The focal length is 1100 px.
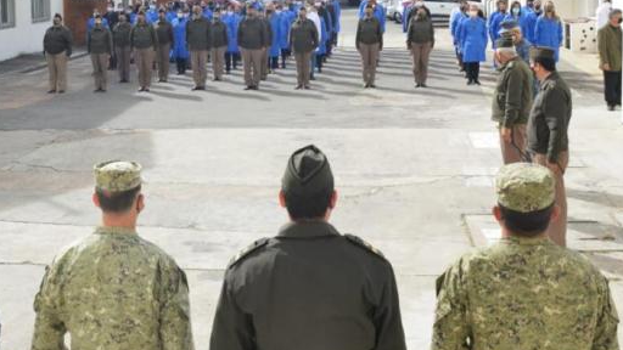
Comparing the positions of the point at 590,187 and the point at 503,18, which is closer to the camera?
the point at 590,187

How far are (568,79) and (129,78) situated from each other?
31.5 ft

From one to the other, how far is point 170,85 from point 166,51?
1289 mm

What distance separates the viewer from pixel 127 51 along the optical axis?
24.0m

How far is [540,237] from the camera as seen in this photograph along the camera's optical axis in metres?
4.09

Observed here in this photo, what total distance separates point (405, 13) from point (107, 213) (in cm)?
3439

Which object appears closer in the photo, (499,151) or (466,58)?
(499,151)

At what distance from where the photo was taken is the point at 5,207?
11.4 meters

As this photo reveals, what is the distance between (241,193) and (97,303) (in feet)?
26.5

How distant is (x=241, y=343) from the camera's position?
3.95 m

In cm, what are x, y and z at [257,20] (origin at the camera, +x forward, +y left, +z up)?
(2250, 111, 319)

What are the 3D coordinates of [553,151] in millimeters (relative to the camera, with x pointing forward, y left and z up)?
(9280, -1996, 200)

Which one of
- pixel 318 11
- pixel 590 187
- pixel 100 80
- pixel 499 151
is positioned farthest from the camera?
pixel 318 11

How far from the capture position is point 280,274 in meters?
3.88

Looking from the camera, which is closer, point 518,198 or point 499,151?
point 518,198

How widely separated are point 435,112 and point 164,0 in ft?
108

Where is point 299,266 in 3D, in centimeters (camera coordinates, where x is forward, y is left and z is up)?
(388, 4, -32)

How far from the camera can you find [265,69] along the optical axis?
23.9 metres

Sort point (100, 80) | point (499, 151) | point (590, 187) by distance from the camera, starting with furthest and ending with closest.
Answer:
point (100, 80), point (499, 151), point (590, 187)

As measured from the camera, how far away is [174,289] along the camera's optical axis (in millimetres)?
4126

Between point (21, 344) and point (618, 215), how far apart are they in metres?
6.17

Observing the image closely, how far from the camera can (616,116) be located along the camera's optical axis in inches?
687

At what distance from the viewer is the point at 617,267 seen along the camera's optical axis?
9155 mm
